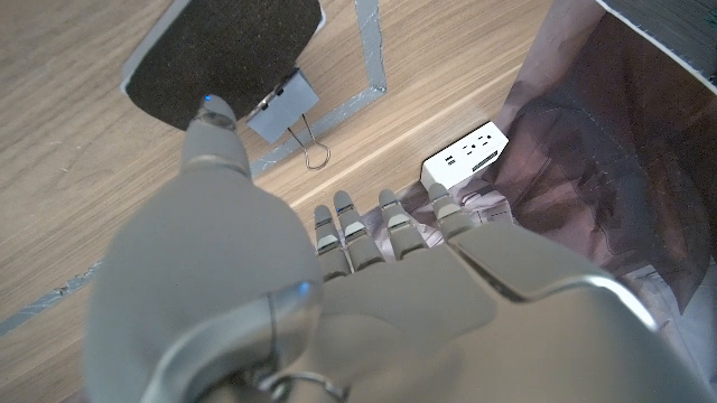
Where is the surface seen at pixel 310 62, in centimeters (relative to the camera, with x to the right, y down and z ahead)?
(-3.3, -10.4, 19.5)

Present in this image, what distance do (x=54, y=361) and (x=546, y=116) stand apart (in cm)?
88.3

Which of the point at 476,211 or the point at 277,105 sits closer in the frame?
the point at 277,105

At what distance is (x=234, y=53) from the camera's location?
0.13 meters

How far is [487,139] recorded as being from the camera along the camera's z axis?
42.3 cm

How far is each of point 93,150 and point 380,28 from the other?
0.22m

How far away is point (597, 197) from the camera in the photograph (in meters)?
0.43

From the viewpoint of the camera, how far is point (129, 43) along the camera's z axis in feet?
0.45

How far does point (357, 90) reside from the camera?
0.788 ft

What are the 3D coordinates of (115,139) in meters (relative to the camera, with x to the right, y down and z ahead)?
(-0.162, -0.043, 0.172)

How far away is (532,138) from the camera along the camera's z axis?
1.560 feet

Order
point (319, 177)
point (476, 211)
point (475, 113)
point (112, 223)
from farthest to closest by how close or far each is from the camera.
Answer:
1. point (476, 211)
2. point (475, 113)
3. point (319, 177)
4. point (112, 223)

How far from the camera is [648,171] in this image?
1.358ft

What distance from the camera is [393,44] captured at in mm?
218

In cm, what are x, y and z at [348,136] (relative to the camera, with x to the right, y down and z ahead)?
(-0.4, -7.5, 28.7)

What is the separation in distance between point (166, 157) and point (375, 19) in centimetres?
19.2

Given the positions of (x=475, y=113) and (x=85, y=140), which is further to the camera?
(x=475, y=113)

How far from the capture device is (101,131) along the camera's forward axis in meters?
0.16

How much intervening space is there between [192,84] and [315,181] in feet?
0.65

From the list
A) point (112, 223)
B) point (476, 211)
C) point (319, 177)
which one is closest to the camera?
point (112, 223)

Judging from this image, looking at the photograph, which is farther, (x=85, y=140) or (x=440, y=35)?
(x=440, y=35)

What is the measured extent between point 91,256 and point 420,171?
0.46 metres
